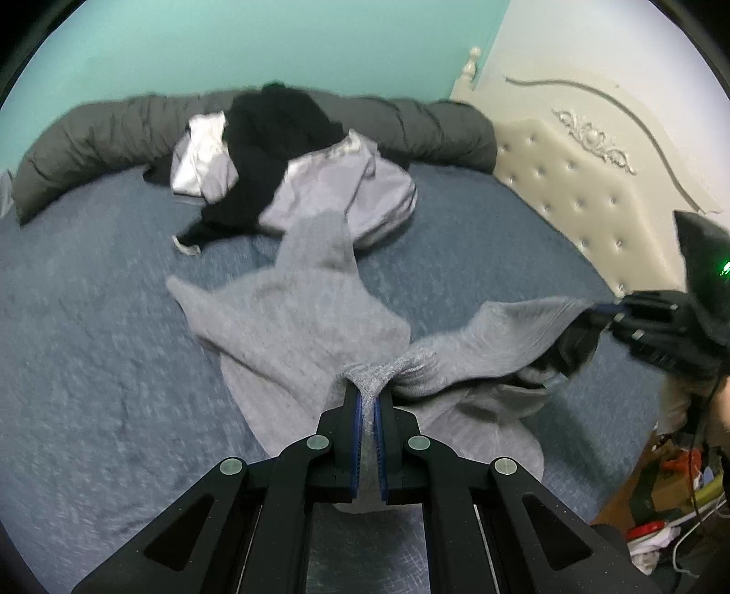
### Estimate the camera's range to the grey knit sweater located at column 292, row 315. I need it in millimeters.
316 millimeters

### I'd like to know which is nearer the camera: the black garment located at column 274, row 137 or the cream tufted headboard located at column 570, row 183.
the black garment

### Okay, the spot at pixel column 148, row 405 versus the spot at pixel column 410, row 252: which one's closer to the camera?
the spot at pixel column 148, row 405

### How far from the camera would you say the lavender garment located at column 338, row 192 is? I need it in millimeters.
516 millimeters

